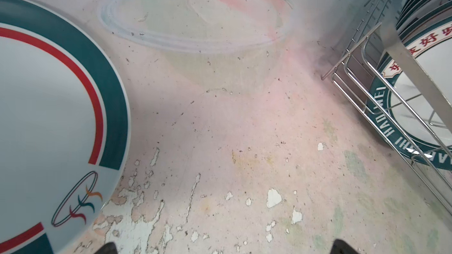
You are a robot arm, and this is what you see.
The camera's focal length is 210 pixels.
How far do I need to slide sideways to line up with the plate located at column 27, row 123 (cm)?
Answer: left by 15.4 centimeters
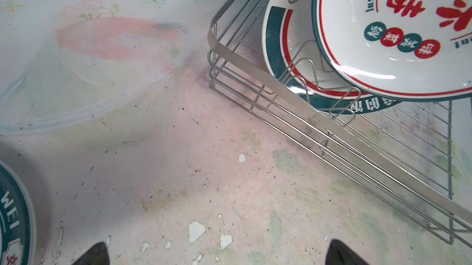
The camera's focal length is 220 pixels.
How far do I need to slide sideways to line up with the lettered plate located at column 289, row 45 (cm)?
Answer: right by 9.9 centimeters
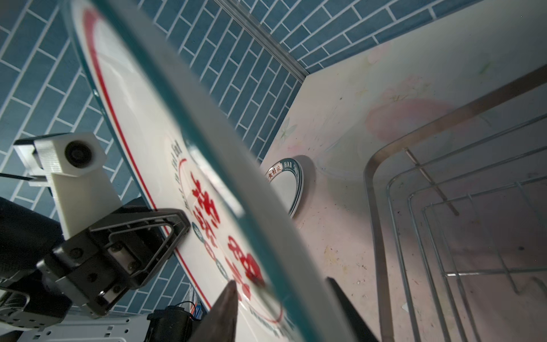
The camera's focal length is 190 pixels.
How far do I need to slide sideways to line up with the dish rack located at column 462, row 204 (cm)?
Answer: right by 19.6 centimeters
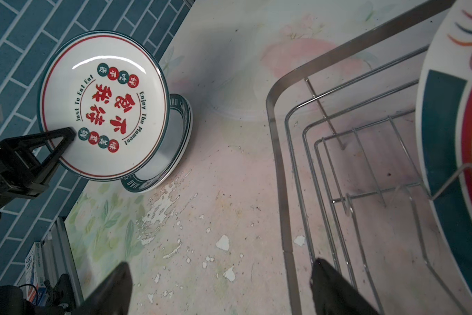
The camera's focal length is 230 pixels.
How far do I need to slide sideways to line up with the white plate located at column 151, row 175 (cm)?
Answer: left by 12.0 centimeters
